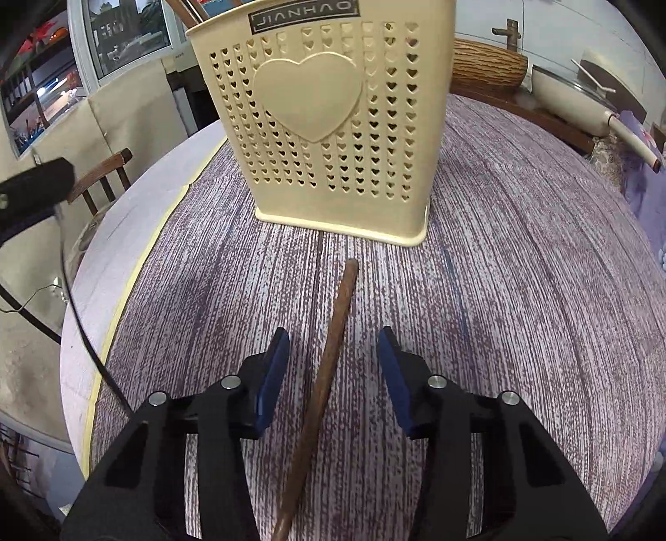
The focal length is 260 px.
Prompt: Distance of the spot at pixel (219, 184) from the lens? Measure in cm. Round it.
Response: 24 cm

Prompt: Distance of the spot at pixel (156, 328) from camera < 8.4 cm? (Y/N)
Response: N

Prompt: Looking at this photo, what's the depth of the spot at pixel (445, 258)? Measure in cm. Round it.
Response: 16 cm

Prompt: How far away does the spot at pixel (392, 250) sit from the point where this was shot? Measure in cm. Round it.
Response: 16 cm

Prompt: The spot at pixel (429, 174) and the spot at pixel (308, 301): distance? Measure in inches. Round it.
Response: 4 in

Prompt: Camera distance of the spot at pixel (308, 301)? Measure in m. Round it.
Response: 0.15 m

